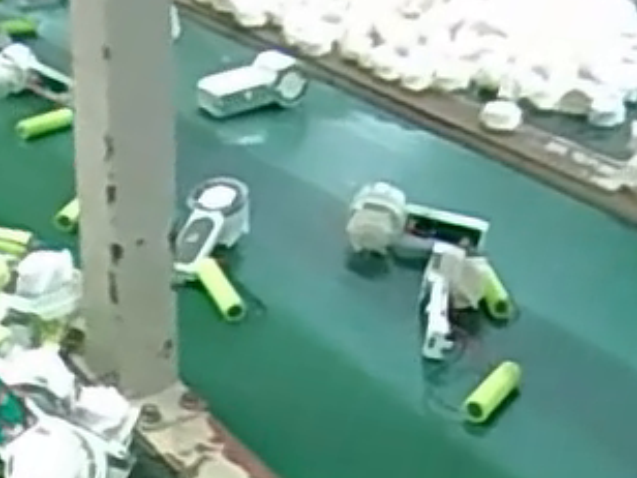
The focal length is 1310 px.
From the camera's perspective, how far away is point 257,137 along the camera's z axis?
1210 millimetres

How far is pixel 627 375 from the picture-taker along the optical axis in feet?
2.439

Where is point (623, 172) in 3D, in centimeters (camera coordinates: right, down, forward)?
(22.4, -4.8, 98.3)

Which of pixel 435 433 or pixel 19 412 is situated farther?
pixel 435 433

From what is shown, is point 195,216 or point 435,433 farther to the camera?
point 195,216

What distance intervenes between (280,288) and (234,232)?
57 millimetres

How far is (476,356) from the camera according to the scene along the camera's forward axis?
775 mm

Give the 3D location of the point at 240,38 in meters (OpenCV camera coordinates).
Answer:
(-0.083, -0.213, 1.398)

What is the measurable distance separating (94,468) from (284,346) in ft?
0.979

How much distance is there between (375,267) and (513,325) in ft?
0.450

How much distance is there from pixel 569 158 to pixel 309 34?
0.397 meters

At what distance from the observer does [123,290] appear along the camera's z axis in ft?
2.314

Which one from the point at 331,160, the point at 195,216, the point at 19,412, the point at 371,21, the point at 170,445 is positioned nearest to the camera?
the point at 19,412

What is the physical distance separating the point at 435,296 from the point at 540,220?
0.221 meters

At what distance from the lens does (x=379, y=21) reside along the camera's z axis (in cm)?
133.4

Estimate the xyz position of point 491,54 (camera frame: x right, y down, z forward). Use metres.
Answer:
(0.154, -0.165, 1.196)

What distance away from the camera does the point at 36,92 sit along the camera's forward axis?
123.4 cm

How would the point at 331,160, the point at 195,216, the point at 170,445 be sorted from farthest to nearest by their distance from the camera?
1. the point at 331,160
2. the point at 195,216
3. the point at 170,445

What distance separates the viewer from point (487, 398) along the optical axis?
0.732m

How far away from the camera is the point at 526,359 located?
2.532 feet

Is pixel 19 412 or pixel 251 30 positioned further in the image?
pixel 251 30

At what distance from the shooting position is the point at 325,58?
1.307m
